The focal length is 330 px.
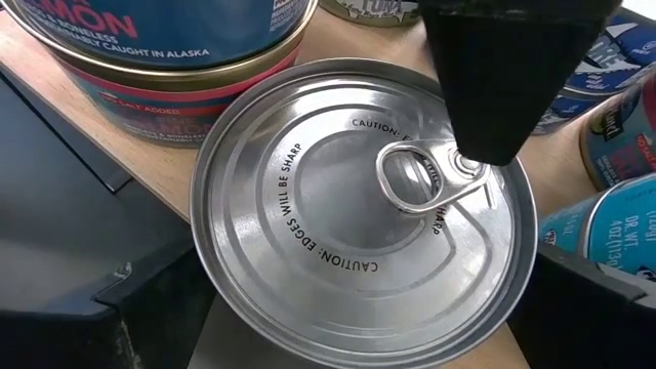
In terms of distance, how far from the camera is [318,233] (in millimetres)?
78

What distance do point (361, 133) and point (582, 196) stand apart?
4.81 inches

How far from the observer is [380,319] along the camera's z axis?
0.074 meters

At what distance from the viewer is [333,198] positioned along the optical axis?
81mm

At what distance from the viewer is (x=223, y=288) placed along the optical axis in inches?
2.84

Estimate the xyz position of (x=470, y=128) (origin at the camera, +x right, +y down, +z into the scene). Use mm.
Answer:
(29, -11, 68)

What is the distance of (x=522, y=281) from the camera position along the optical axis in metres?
0.075

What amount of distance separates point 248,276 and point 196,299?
0.072ft

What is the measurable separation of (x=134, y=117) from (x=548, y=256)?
0.119 m

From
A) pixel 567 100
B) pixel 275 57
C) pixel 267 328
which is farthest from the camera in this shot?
pixel 567 100

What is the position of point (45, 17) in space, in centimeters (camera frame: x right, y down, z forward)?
(-6.1, -3.6, 7.2)

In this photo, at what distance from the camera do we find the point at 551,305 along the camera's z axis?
2.96 inches

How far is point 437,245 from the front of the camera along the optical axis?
78 millimetres

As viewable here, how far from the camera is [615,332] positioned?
0.200 feet

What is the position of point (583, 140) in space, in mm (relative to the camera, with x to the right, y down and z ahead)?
(117, -20, 151)

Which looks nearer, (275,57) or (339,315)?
(339,315)

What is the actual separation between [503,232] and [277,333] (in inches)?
2.26

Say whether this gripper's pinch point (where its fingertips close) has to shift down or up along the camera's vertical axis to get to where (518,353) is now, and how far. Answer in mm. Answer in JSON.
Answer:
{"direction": "down", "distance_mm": 40}

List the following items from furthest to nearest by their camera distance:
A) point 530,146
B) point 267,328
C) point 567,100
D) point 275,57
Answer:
point 530,146 > point 567,100 > point 275,57 > point 267,328

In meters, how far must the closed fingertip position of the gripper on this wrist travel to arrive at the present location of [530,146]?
0.102

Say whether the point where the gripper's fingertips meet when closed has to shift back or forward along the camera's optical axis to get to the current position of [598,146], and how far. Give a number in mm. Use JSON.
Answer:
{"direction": "forward", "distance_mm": 33}

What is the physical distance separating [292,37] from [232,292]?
70 mm

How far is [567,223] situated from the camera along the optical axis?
107mm

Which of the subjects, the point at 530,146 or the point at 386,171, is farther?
the point at 530,146

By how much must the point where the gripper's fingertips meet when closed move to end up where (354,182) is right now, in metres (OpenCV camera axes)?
(-0.004, -0.019, -0.027)

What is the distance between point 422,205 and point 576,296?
36 millimetres

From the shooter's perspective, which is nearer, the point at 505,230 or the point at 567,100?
the point at 505,230
